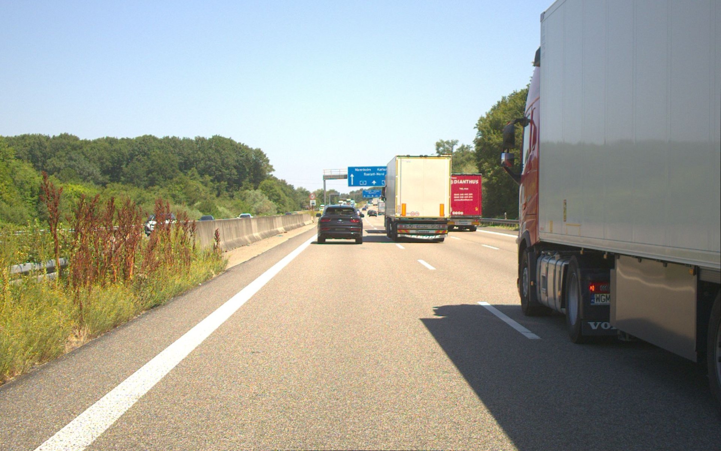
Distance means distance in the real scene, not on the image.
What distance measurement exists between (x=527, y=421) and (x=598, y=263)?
572 cm

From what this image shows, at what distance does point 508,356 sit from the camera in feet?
42.9

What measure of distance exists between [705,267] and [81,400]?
4825mm

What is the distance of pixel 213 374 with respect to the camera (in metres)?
11.6

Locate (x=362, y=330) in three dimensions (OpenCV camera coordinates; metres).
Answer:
(0.06, 1.33, 15.83)

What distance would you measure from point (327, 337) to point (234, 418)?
584 cm

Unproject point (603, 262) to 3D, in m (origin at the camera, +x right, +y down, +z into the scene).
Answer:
(2.50, 0.43, 13.12)

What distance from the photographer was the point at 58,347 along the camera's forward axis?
12.9 m

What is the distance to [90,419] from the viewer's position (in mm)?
9086

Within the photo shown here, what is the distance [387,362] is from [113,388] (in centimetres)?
302

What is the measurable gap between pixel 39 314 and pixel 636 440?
6.93m

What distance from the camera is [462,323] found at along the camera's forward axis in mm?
16873

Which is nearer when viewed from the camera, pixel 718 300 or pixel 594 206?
pixel 718 300

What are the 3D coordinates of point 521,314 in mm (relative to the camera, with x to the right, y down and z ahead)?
(2341, 1323, 18432)

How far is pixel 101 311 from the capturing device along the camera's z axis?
15.5 m

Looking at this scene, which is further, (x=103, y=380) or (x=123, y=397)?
(x=103, y=380)

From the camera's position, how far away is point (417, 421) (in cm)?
916

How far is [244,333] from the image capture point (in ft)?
50.0

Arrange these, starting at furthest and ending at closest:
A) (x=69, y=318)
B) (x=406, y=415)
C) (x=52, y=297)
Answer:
(x=52, y=297) > (x=69, y=318) > (x=406, y=415)

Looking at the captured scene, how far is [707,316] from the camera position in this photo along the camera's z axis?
9.58m

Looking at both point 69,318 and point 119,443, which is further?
point 69,318

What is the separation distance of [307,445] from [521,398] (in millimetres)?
2580

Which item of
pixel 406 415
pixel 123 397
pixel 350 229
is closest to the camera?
pixel 406 415
